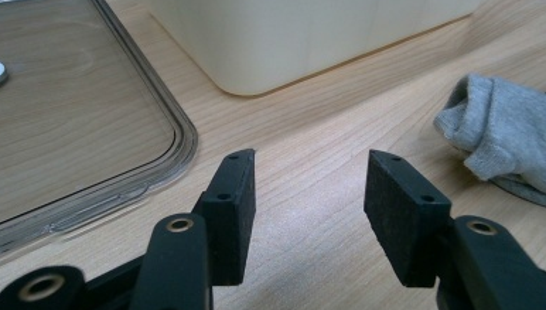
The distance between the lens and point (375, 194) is 92 mm.
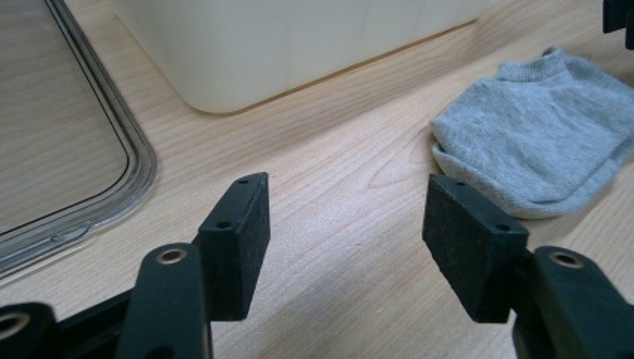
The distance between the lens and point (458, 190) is 89 mm.
